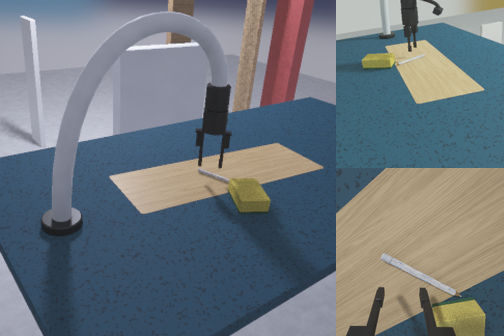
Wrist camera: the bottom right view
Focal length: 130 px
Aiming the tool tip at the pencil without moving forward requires 25 mm right and 9 mm up.
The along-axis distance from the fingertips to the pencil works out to 29 mm.
